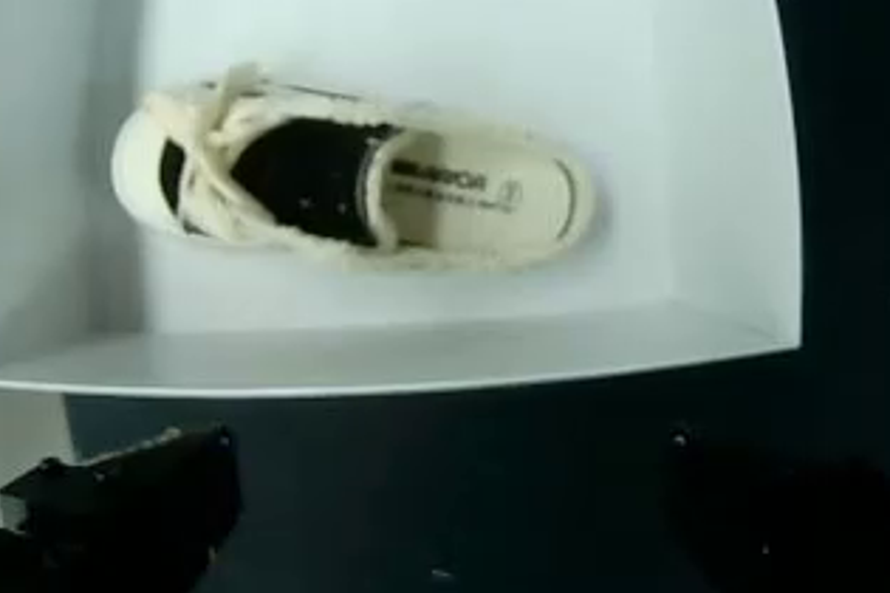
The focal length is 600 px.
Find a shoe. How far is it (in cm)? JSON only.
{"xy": [241, 159], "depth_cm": 27.6}
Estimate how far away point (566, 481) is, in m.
0.348
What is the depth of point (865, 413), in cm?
35.4
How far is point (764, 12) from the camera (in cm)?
21.1
